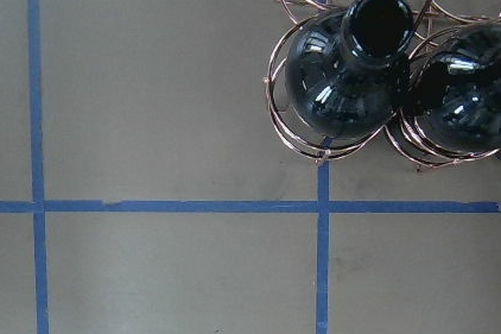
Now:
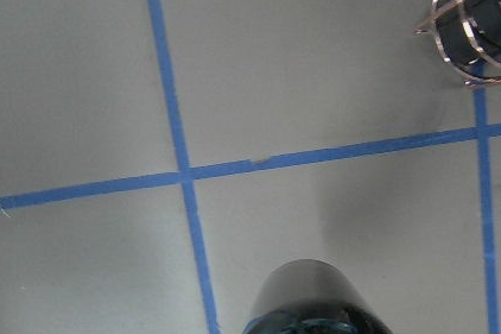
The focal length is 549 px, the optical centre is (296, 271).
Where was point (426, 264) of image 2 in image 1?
[260, 324]
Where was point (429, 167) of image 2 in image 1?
[270, 231]
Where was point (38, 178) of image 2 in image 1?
out of view
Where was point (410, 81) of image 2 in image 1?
[259, 151]
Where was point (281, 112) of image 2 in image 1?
[137, 161]
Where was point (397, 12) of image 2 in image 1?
[253, 88]
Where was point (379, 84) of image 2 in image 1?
[230, 150]
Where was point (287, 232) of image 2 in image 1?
[129, 273]
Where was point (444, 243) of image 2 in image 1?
[279, 306]
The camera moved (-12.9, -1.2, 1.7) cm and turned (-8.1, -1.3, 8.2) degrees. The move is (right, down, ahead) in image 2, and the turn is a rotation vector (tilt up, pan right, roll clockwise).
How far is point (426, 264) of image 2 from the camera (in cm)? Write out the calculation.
Match in image 1: (260, 324)
Lens distortion: small
Corrected for the turn = (260, 324) rotated by (8.1, 1.3, -8.2) degrees = (275, 250)
Disparity in x = 275 - 426 = -151 px
Pixels from centre = 275 - 296 = -21 px
Depth = (focal length * move right - pixels from centre * move ahead) / disparity = (549 * (-12.9) - (-21) * 1.7) / (-151) = (-7082.1 - (-35.7)) / (-151) = -7046.4 / (-151) = 46.7 cm
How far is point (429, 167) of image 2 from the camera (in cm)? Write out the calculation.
Match in image 1: (270, 231)
Lens distortion: small
Corrected for the turn = (270, 231) rotated by (8.1, 1.3, -8.2) degrees = (271, 155)
Disparity in x = 271 - 429 = -158 px
Pixels from centre = 271 - 296 = -25 px
Depth = (focal length * move right - pixels from centre * move ahead) / disparity = (549 * (-12.9) - (-25) * 1.7) / (-158) = (-7082.1 - (-42.5)) / (-158) = -7039.6 / (-158) = 44.6 cm
